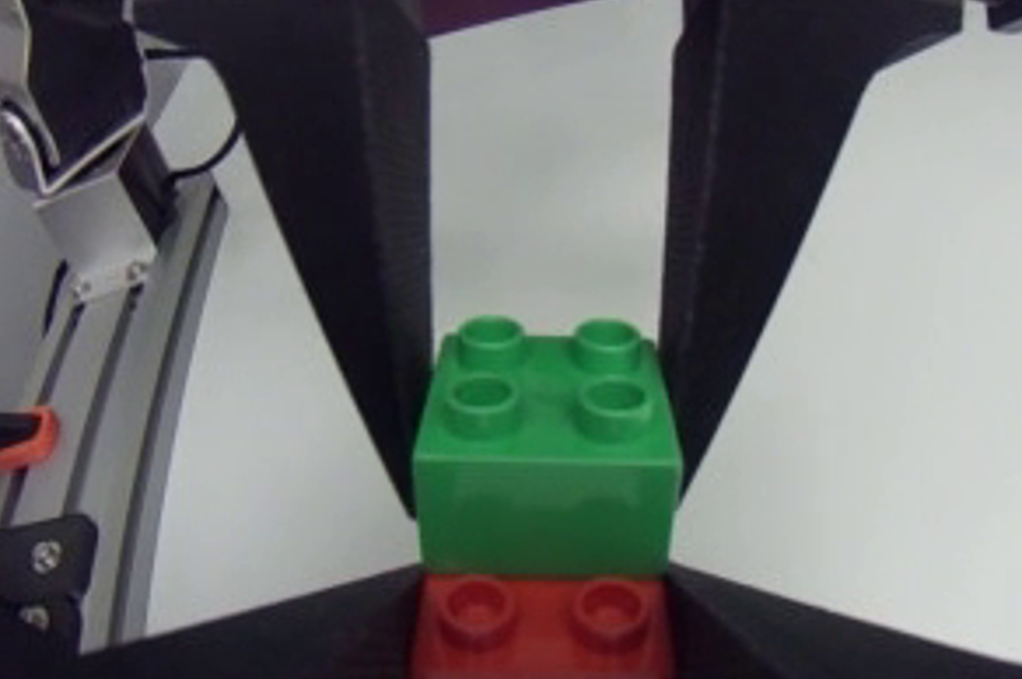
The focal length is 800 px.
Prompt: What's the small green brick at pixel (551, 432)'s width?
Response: roughly 3.2 centimetres

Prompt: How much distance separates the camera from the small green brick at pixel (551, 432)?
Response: roughly 10.2 centimetres

